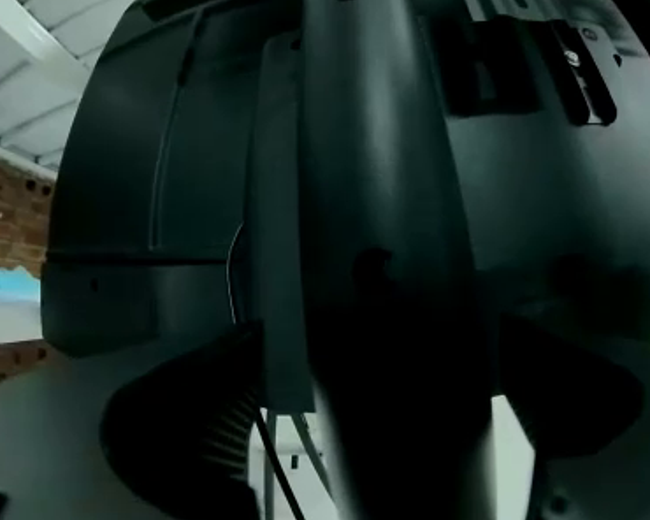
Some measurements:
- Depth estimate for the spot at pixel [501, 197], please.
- 0.137 meters
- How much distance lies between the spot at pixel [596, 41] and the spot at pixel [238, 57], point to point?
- 0.362 meters
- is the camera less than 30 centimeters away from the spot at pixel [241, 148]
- yep
